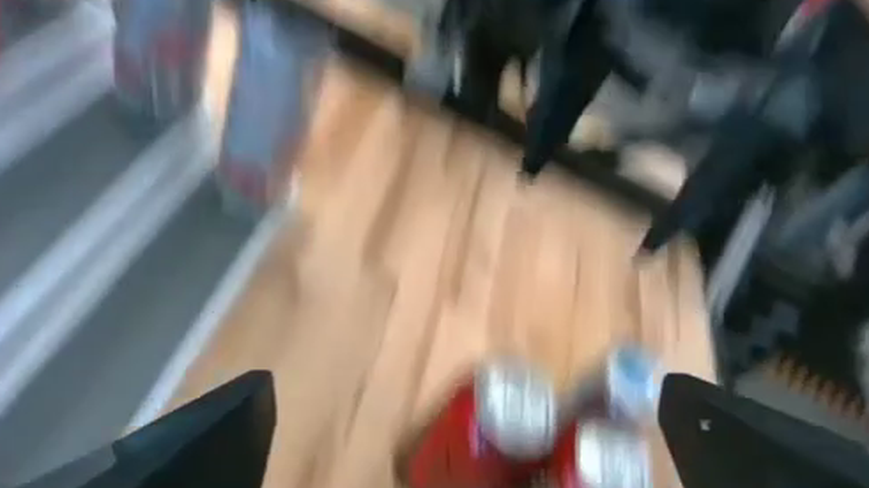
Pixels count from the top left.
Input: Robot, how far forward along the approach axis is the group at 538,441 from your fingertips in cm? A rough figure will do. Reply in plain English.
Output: Around 18 centimeters to go.
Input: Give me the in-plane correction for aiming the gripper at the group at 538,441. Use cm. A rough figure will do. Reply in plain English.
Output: Correction is 6 centimeters right and 13 centimeters down.
